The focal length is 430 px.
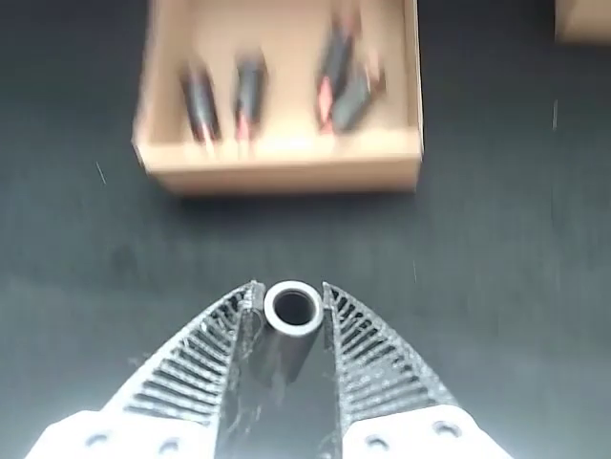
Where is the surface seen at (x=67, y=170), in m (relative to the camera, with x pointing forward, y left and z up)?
(0.299, 0.161, 0.036)

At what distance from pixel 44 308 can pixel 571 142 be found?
332 mm

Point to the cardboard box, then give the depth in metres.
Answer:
(278, 167), 0.242 metres

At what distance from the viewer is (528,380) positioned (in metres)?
0.217

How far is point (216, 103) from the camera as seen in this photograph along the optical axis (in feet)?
0.955

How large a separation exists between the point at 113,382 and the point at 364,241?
0.545 feet

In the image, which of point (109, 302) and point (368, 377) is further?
point (109, 302)

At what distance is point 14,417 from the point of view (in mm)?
255

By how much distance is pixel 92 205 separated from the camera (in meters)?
0.288

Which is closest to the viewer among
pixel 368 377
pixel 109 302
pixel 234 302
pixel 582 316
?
pixel 368 377

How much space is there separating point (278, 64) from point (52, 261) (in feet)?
0.645

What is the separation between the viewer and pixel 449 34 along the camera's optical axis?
0.935ft

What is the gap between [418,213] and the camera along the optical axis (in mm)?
251

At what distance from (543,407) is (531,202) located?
0.107 m

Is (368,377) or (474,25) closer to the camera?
(368,377)

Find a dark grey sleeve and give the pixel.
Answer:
(288,330)

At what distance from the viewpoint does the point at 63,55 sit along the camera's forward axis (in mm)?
331

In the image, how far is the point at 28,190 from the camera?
0.986 ft

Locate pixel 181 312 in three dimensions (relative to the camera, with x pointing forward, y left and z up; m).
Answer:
(0.257, 0.071, -0.053)
